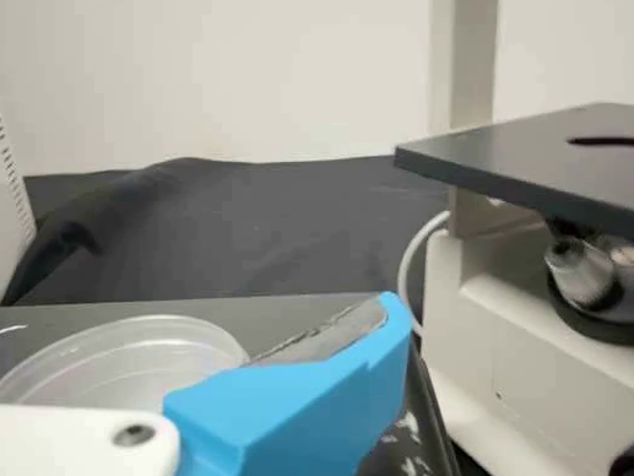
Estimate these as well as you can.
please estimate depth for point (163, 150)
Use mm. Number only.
1172
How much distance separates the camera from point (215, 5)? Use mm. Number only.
1026
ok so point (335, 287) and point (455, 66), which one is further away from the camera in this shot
point (335, 287)
